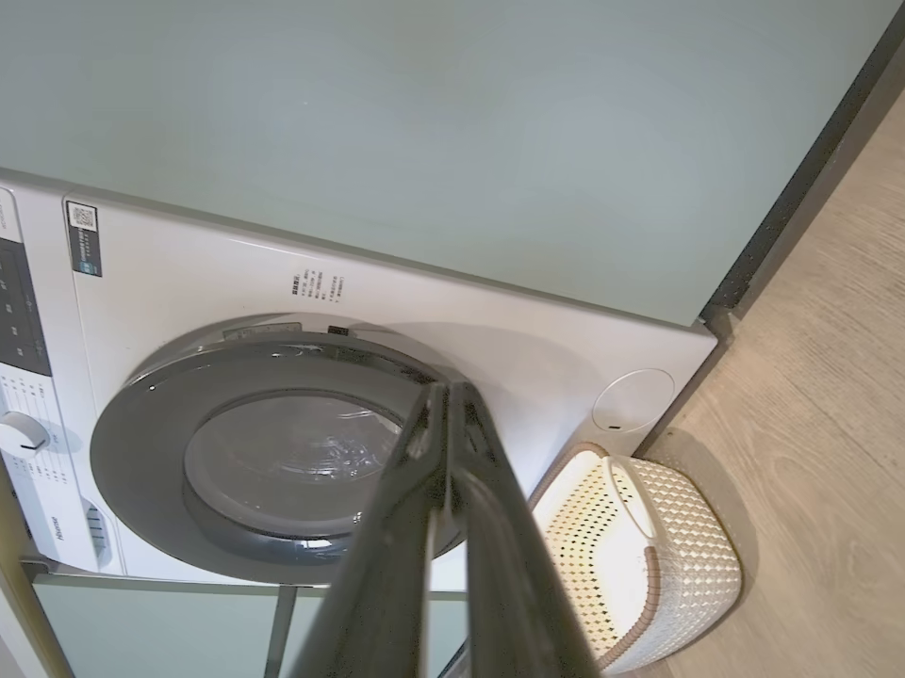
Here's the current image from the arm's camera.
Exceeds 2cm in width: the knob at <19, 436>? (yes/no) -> yes
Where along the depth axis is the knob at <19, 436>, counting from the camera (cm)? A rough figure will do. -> I'd say 49cm.
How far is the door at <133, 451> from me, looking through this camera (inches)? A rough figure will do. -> That's 20in.
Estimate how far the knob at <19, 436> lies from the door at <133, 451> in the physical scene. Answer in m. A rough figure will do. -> Just about 0.12m.
